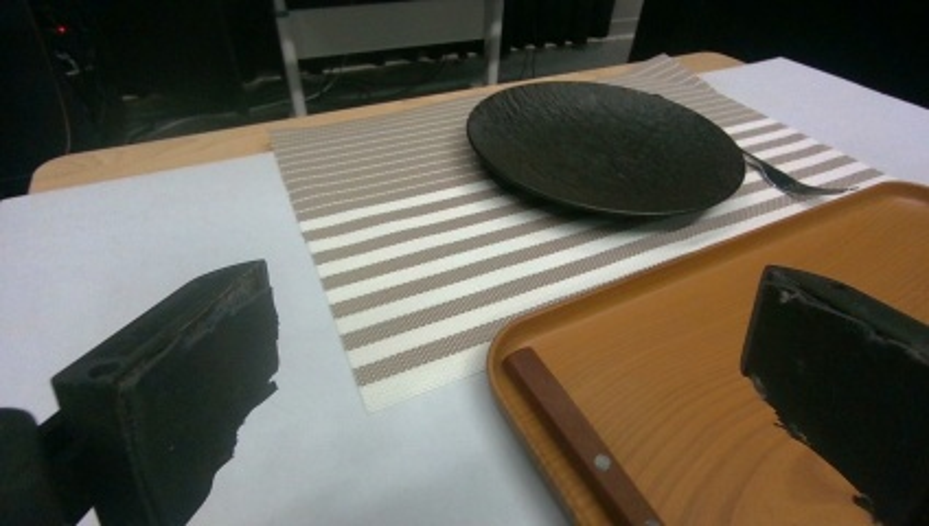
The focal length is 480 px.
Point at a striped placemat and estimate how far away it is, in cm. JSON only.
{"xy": [443, 257], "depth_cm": 28.8}
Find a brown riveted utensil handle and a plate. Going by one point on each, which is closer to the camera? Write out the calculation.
Brown riveted utensil handle: pixel (614, 487), depth ~ 17.7 cm
Plate: pixel (592, 145), depth ~ 38.2 cm
Depths: 17.7 < 38.2
Answer: brown riveted utensil handle
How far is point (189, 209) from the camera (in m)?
0.31
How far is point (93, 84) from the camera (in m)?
1.42
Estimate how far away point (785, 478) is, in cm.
19.0
